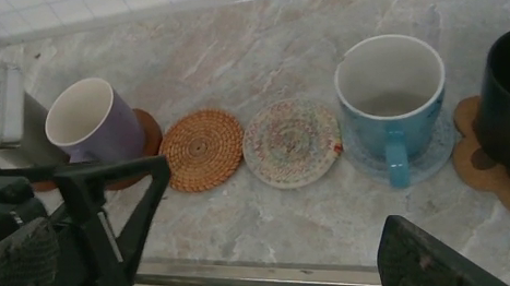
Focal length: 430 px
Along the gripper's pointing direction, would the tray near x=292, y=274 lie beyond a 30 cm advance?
no

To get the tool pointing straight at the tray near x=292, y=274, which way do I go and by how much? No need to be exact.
7 cm right, then 24 cm down

